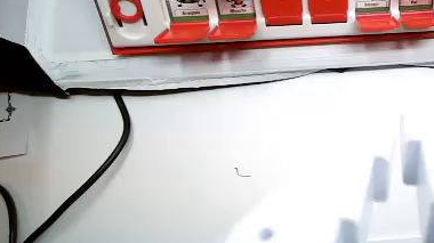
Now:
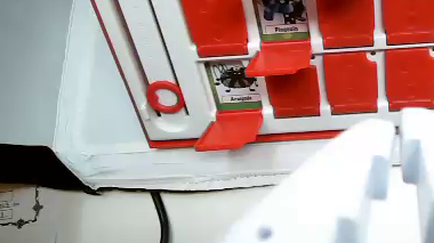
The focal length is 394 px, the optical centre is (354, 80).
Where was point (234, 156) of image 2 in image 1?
[186, 62]
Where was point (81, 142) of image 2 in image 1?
[49, 52]
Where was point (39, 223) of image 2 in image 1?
[12, 121]
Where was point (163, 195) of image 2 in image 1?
[124, 97]
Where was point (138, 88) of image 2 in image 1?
out of view
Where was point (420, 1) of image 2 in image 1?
out of view
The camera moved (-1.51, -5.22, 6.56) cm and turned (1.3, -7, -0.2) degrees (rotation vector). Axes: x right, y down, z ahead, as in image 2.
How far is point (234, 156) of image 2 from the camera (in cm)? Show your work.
Match in image 1: (186, 62)
Lens distortion: small
Without the rotation = (186, 62) rotated by (-1.3, 7, 0.2) degrees = (240, 71)
Disparity in y = 71 - 156 = -85 px
Pixels from centre = 71 - 80 = -9 px
Depth = (focal length · move down - pixels from centre · move ahead) / disparity = (394 · (-5.22) - (-9) · 6.56) / (-85) = (-2056.68 - (-59.04)) / (-85) = -1997.64 / (-85) = 23.5 cm
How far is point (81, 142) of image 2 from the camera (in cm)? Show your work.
Match in image 1: (49, 52)
Lens distortion: small
Without the rotation = (49, 52) rotated by (-1.3, 7, 0.2) degrees = (120, 62)
Disparity in y = 62 - 142 = -80 px
Pixels from centre = 62 - 80 = -18 px
Depth = (focal length · move down - pixels from centre · move ahead) / disparity = (394 · (-5.22) - (-18) · 6.56) / (-80) = (-2056.68 - (-118.08)) / (-80) = -1938.6 / (-80) = 24.2 cm
